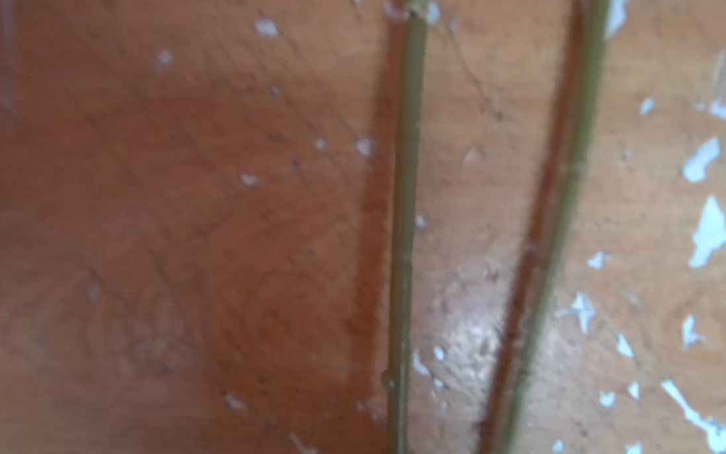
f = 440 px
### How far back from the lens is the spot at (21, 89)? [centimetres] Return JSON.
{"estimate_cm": 7.1}

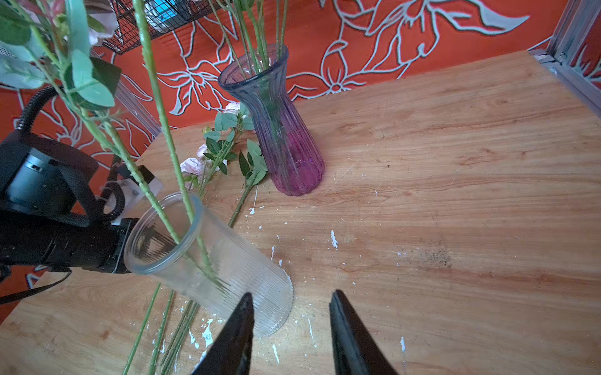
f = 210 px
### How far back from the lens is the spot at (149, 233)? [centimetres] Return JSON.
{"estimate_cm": 18.1}

